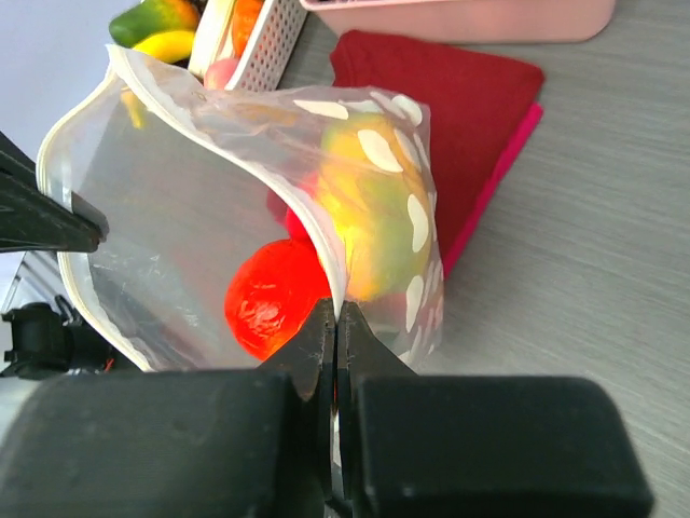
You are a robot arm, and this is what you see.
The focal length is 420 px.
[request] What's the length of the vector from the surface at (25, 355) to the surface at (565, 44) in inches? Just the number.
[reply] 26.3
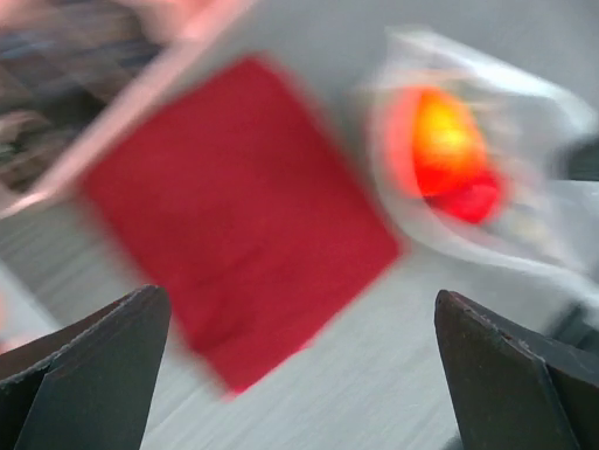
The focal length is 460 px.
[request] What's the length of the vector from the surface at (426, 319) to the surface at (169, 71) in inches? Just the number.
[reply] 13.5
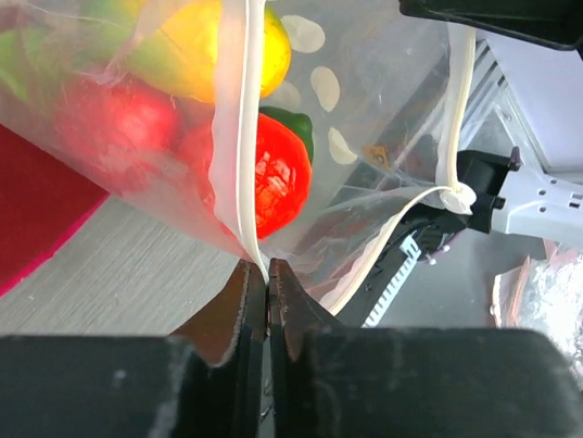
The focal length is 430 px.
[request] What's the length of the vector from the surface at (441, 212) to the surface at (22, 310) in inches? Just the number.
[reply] 16.9
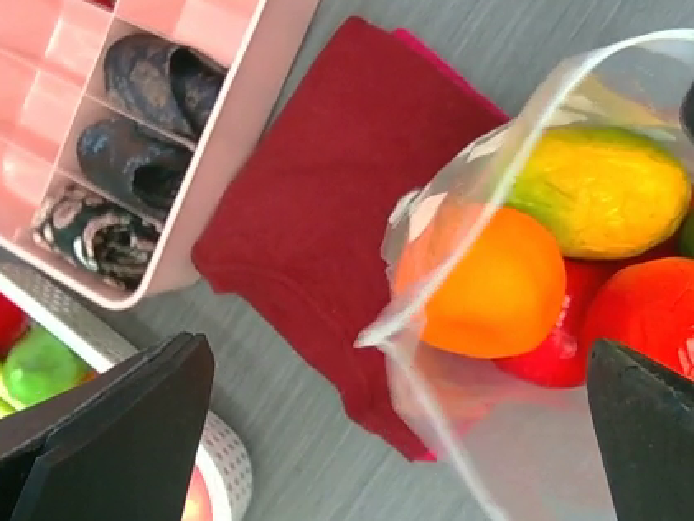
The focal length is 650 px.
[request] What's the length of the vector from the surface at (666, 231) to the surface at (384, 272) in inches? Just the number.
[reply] 7.8
